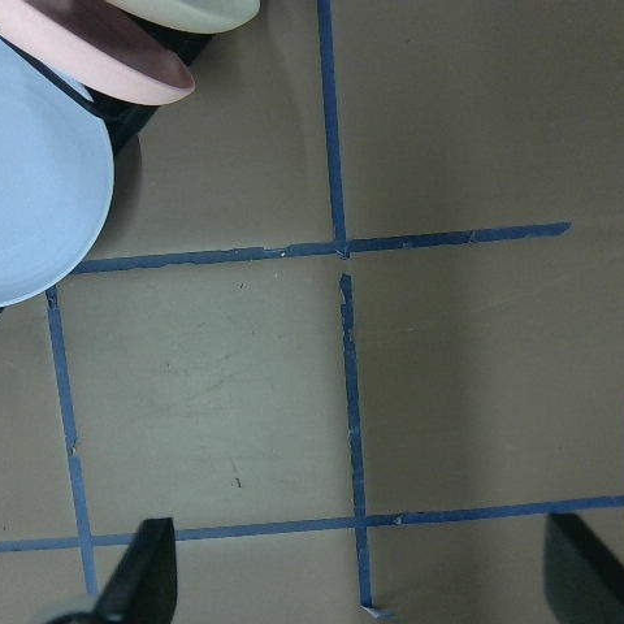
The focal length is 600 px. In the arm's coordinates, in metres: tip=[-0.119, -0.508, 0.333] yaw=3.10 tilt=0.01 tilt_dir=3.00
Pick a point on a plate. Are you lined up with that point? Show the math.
Plate: pixel (1, 165)
Going straight down, the gripper lands at: (321, 337)
Gap right in the picture ≈ -0.240 m
Gap up in the picture ≈ 0.141 m
Picture right, in the arm's axes = (cos(yaw), sin(yaw)) = (cos(3.10), sin(3.10)) = (-0.999, 0.042)
Picture up, in the arm's axes = (-sin(yaw), cos(yaw)) = (-0.042, -0.999)
Move = gap right · picture right + gap up · picture up = -0.240 · (-0.999, 0.042) + 0.141 · (-0.042, -0.999) = (0.234, -0.151) m
Goal = tip + move = (-0.119, -0.508) + (0.234, -0.151) = (0.115, -0.659) m
Distance to move = √(0.234² + (-0.151)²) = 0.278 m
Lined up (within 0.02 m)? 0.278 ≥ 0.02, so no
